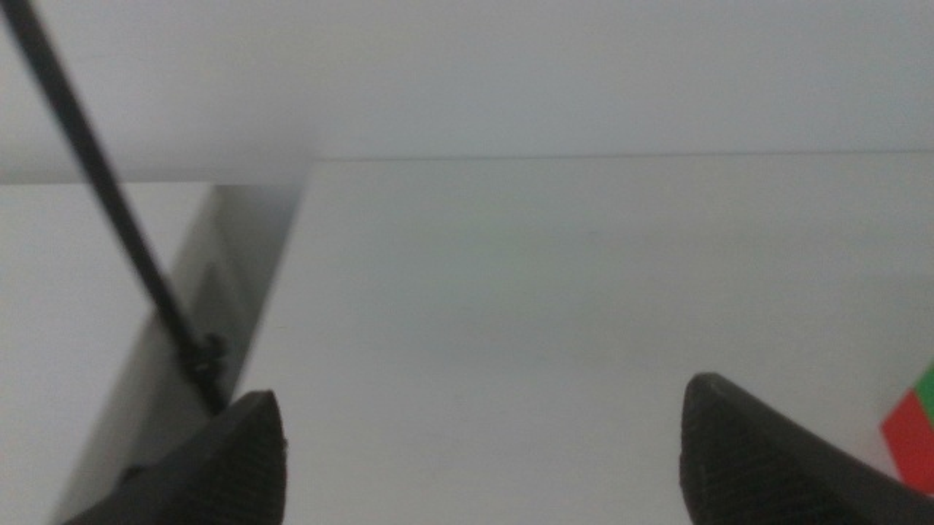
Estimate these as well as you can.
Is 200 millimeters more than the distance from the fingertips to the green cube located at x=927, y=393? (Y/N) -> N
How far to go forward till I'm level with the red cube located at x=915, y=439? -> 255 millimeters
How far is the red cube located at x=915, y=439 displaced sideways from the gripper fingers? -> right by 284 millimeters
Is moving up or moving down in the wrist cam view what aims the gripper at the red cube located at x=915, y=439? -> down
